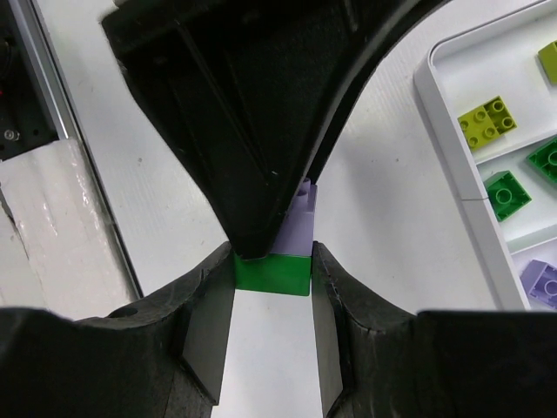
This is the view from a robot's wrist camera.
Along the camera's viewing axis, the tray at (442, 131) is 298 millimeters out.
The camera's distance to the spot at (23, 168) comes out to 349 millimeters.
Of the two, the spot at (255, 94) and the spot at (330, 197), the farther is the spot at (330, 197).
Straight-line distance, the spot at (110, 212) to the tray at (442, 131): 330 millimeters.
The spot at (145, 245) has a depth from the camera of 344 millimeters.
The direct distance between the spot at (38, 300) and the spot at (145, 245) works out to 135 millimeters.
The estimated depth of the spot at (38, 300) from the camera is 358 millimeters.
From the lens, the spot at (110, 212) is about 349 millimeters away.
